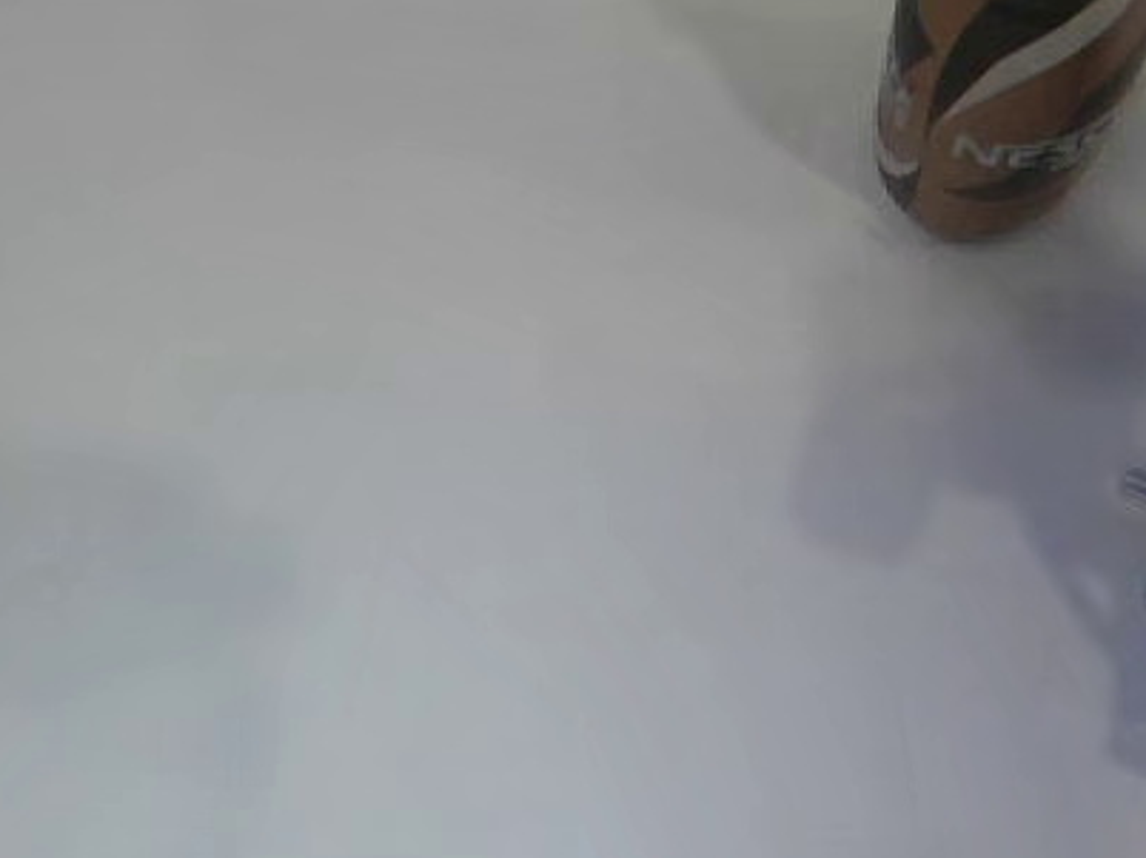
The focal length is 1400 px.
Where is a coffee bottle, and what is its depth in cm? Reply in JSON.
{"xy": [1007, 81], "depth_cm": 30.0}
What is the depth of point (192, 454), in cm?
41.1
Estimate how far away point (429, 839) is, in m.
0.39
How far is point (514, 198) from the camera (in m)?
0.41
